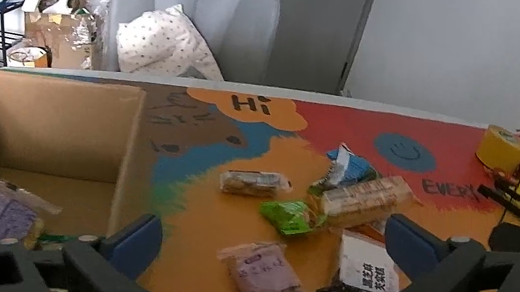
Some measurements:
Taking image rows numbered from the top, is the row of the black-and-white packet seen at 364,276 minus the row of the brown bar positive or negative?
A) positive
B) negative
A
Sweeping your eyes across from the right edge, would the long cracker pack be seen after or before the midpoint?
A) after
B) before
B
If detections are sorted by top-left-origin y in ascending order, which comes first, the black-and-white packet seen at 364,276 or the brown bar?
A) the black-and-white packet
B) the brown bar
B
In a pixel editor, which arrow, left or right, would you hold to drag a marker placed on the long cracker pack over to the purple packet seen at 262,271?
A) right
B) left
B
To give the blue packet seen at 350,166 more sideways clearance from the brown bar, which way should the blue packet seen at 350,166 be slid in the image, left or right?
A) left
B) right
B
